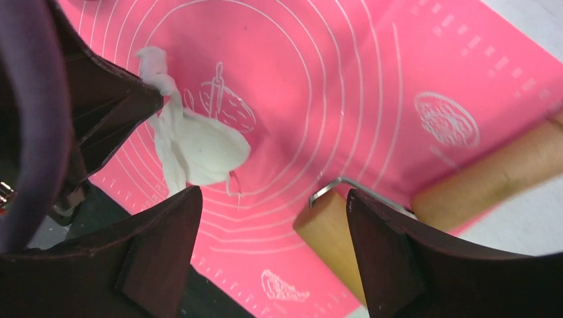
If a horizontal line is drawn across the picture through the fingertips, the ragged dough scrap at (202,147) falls above it.
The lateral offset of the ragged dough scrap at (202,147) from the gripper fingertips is 2.3 in left.
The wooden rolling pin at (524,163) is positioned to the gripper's right.
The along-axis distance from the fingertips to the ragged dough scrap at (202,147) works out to 2.8 in.
